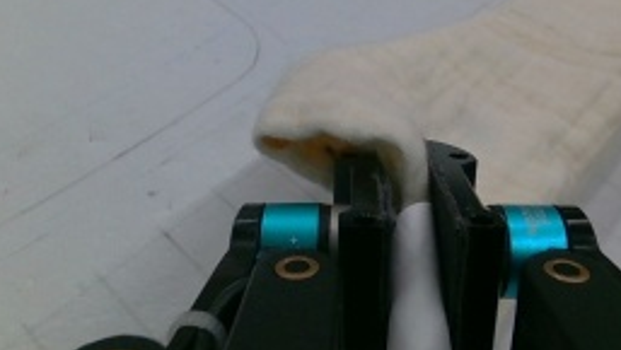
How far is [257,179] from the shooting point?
0.548 ft

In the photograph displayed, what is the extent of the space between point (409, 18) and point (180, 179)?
0.126m

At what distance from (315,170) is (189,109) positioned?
0.063 meters

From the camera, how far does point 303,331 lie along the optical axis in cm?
6.2

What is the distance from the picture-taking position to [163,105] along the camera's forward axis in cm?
18.4

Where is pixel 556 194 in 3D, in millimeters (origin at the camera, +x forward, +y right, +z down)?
(158, 77, 6)

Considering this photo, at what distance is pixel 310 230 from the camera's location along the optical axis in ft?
0.281

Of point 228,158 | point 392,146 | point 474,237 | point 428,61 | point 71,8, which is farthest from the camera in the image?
point 71,8

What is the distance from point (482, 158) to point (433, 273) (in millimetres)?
88

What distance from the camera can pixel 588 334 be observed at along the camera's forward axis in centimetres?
5.9

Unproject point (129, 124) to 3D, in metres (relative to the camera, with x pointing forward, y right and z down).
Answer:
(0.178, -0.060, -0.017)

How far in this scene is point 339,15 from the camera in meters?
0.223

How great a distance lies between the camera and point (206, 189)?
6.44 inches

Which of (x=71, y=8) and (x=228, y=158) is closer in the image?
(x=228, y=158)

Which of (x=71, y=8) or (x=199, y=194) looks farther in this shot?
(x=71, y=8)

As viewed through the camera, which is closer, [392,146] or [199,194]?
[392,146]

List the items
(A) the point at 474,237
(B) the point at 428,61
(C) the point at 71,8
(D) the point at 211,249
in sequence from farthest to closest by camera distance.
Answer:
(C) the point at 71,8 > (B) the point at 428,61 > (D) the point at 211,249 > (A) the point at 474,237

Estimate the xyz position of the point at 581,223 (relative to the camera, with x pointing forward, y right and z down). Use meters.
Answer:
(0.082, 0.044, 0.008)

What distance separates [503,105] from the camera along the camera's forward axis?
182 mm

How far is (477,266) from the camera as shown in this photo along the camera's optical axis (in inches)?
3.14

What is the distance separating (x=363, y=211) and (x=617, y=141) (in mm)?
150

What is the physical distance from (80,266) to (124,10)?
0.115 m

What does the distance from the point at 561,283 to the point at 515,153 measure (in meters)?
0.110
